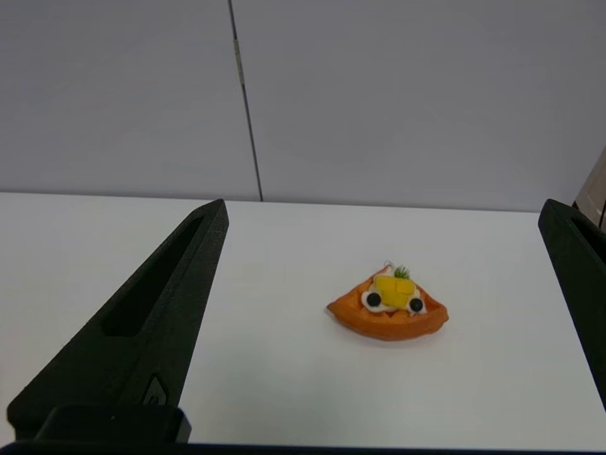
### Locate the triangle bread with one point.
(389, 305)

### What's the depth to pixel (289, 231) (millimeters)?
Roughly 510 millimetres.

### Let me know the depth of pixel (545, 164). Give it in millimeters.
459 millimetres from the camera.

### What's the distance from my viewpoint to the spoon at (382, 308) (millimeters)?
I can't find the spoon in this picture.

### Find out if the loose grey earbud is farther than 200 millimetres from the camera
The camera can't see the loose grey earbud from here.

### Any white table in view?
yes

